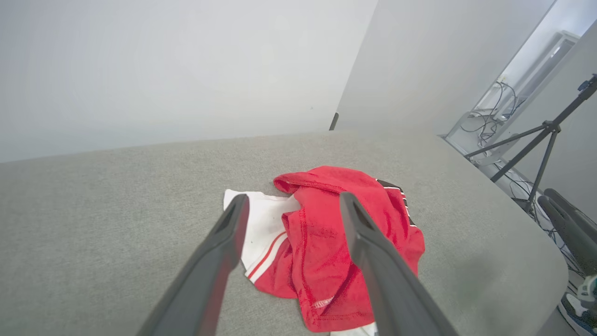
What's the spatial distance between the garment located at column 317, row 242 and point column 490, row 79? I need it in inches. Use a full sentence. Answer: The distance separating the garment located at column 317, row 242 and point column 490, row 79 is roughly 58in.
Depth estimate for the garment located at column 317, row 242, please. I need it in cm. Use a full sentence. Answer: The camera is separated from the garment located at column 317, row 242 by 23cm.
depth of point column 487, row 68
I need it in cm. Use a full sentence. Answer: Seen from the camera, point column 487, row 68 lies at a depth of 107cm.
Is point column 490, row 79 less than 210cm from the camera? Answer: yes
